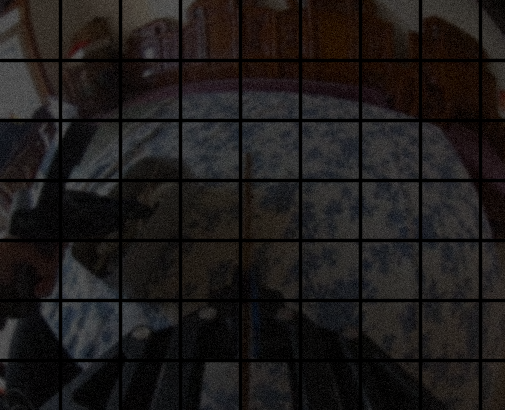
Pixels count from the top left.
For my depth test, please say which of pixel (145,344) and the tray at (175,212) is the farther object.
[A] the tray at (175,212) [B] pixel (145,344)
[A] the tray at (175,212)
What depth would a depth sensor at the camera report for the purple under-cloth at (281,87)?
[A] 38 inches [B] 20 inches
[A] 38 inches
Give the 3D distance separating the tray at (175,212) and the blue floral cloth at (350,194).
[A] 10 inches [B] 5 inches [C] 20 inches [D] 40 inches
[A] 10 inches
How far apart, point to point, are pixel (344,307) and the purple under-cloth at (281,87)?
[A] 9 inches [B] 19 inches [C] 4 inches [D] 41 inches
[D] 41 inches
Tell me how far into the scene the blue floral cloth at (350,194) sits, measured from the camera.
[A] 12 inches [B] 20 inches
[A] 12 inches
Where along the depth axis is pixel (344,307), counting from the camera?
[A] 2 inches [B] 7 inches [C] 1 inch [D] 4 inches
[B] 7 inches
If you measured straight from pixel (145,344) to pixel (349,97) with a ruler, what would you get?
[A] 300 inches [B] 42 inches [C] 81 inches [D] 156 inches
[B] 42 inches
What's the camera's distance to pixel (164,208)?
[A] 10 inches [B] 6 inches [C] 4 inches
[A] 10 inches
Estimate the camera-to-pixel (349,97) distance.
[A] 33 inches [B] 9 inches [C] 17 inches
[A] 33 inches
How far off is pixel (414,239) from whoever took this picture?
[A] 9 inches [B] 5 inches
[A] 9 inches
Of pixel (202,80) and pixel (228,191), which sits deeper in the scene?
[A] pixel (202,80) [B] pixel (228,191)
[A] pixel (202,80)
